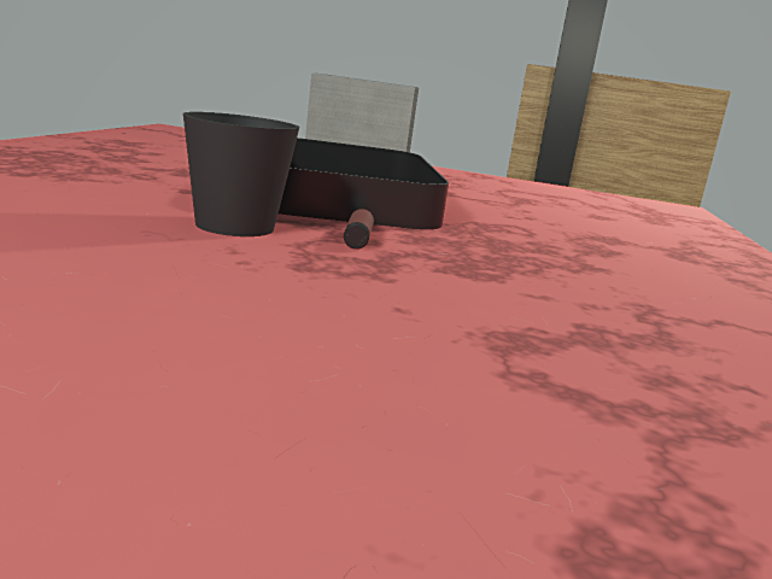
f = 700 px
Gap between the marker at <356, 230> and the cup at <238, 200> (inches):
2.0
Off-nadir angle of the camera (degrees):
73
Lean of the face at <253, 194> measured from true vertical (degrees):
9
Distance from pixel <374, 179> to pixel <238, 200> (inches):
5.4
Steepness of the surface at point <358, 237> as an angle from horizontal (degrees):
90
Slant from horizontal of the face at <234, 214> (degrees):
81
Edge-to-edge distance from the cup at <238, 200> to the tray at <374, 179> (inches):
1.3
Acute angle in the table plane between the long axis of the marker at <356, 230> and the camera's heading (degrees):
0
